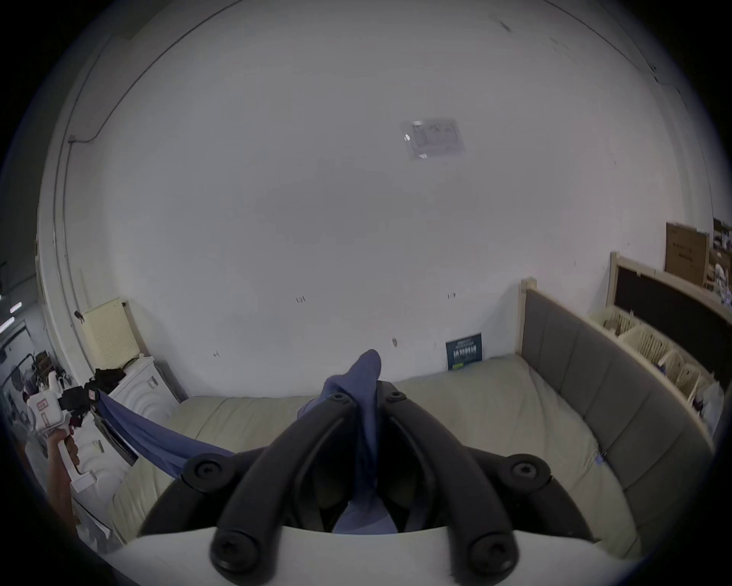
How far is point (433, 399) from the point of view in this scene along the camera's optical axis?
76.1cm

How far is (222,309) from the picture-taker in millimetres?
916

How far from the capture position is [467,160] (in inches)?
27.01

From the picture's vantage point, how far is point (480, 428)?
1.808ft

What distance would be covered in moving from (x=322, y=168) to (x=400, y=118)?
364mm

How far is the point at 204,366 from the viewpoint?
103.8 centimetres

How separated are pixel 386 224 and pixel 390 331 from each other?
442 millimetres

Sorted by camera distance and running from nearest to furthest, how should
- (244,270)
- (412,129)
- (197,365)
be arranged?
(412,129) → (244,270) → (197,365)

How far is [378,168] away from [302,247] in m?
0.421

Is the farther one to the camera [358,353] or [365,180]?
[358,353]

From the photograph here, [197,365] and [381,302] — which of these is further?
[197,365]

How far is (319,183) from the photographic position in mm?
742

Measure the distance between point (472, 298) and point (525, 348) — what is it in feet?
1.104

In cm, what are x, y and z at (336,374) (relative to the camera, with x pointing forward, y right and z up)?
(94.8, -13.8, -37.6)

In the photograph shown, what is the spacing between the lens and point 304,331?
3.020 ft

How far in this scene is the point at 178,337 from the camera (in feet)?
3.265

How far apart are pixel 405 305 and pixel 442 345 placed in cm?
26.6

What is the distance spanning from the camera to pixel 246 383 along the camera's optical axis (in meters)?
1.038

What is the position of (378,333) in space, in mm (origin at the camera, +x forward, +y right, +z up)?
(911, 54, -170)

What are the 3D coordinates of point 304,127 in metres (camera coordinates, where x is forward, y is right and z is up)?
(0.670, -0.244, 0.656)

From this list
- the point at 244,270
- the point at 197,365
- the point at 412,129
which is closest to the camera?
the point at 412,129

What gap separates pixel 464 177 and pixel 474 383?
2.710ft
